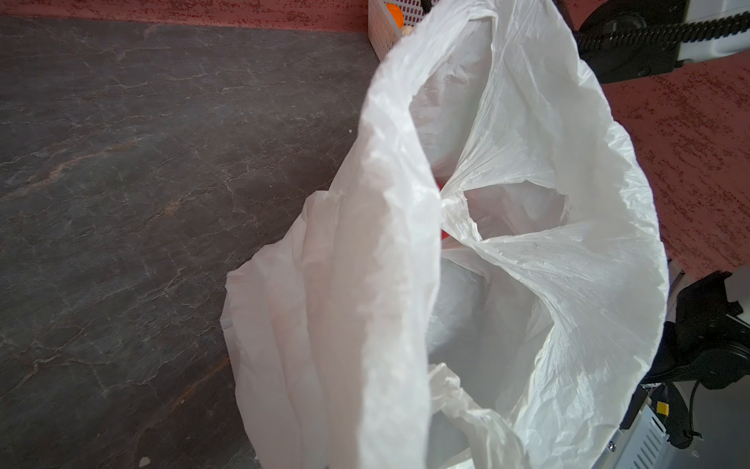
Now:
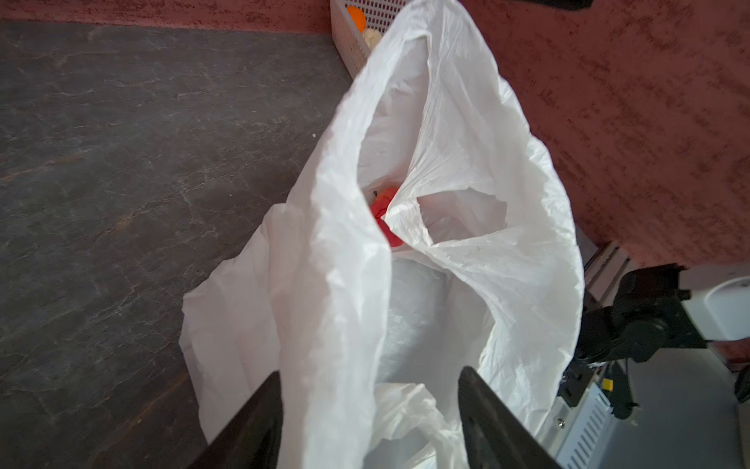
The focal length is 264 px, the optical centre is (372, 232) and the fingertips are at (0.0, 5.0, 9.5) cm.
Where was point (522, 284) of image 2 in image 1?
[587, 284]
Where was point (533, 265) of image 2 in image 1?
[603, 263]
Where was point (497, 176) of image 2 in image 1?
[560, 167]
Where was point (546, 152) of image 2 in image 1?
[628, 138]
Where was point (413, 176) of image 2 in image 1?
[463, 168]
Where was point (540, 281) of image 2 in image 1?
[611, 281]
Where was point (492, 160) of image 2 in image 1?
[557, 150]
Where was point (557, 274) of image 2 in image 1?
[635, 273]
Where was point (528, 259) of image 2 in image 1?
[597, 257]
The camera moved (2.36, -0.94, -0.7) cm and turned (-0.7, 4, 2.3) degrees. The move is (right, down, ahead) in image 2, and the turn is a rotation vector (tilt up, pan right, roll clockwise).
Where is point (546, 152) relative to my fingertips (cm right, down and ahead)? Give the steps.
Match in image 1: (628, 138)
Lens distortion: small
With the camera's turn undone = (628, 138) rotated by (0.7, -4, -2.3) degrees = (592, 131)
Shift in x = 592 - 546 = 46 px
Pixels from centre = 592 - 372 = 220 px
Depth = (focal length * move right - pixels from centre * move ahead) / shift = (264 * 2.36 - 220 * (-0.7)) / 46 = (623.04 - (-154)) / 46 = 777.04 / 46 = 16.9 cm
Right of the camera ≈ 11.2 cm
Down from the camera ≈ -4.8 cm
Offset = (right, down, depth) - fingertips = (11.2, -4.8, 16.9) - (0.0, 5.0, 9.5) = (11.2, -9.8, 7.4) cm
Between the fingers? no
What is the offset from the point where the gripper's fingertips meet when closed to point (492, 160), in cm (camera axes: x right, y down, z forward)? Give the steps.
Match in image 1: (557, 150)
Lens distortion: small
With the camera's turn undone = (557, 150) rotated by (0.7, -4, -2.3) degrees = (528, 143)
Shift in x = 528 - 492 = 36 px
Pixels from centre = 528 - 372 = 156 px
Depth = (focal length * move right - pixels from centre * move ahead) / shift = (264 * 2.36 - 156 * (-0.7)) / 36 = (623.04 - (-109.2)) / 36 = 732.24 / 36 = 20.3 cm
Right of the camera ≈ 9.3 cm
Down from the camera ≈ -5.2 cm
Offset = (right, down, depth) - fingertips = (9.3, -5.2, 20.3) - (0.0, 5.0, 9.5) = (9.3, -10.2, 10.8) cm
Between the fingers? no
